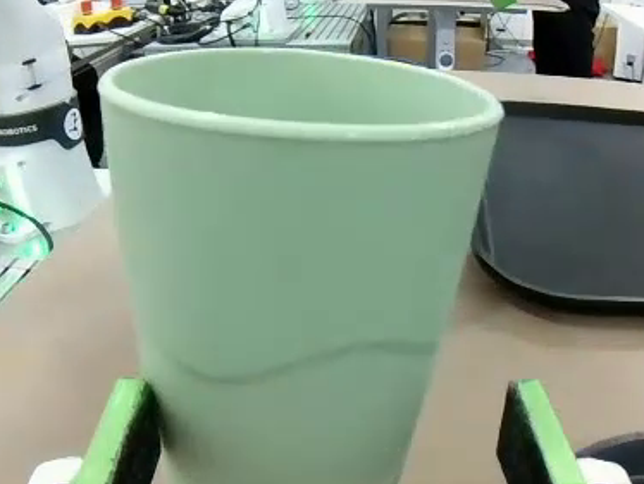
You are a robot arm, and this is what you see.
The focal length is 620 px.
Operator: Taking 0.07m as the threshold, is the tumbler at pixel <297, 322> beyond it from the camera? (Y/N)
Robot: Y
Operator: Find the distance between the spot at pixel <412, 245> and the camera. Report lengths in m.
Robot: approximately 0.099m
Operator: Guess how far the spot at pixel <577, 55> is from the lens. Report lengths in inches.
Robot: approximately 70.1in
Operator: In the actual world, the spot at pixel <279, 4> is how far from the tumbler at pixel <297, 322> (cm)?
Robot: approximately 178.1cm
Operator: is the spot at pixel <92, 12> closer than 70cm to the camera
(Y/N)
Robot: N
